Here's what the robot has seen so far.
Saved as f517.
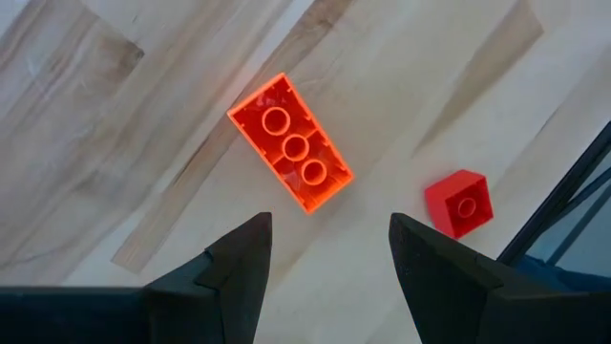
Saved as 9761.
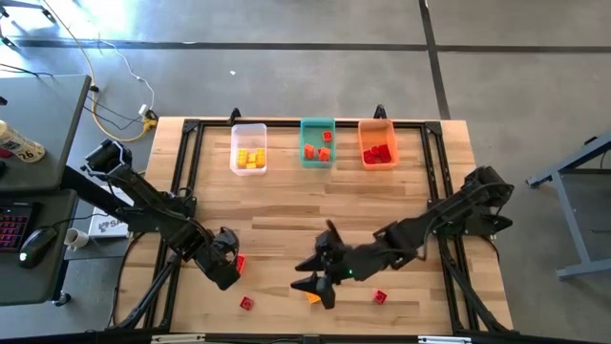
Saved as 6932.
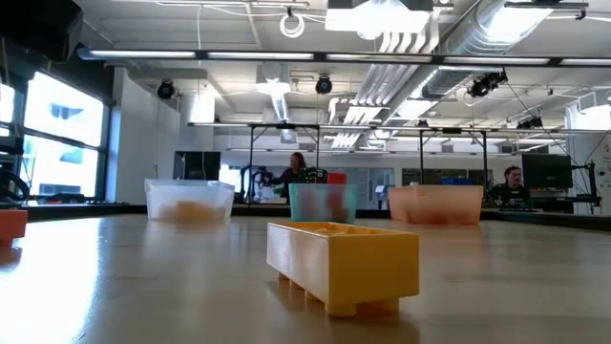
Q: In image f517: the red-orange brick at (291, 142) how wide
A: 3.1 cm
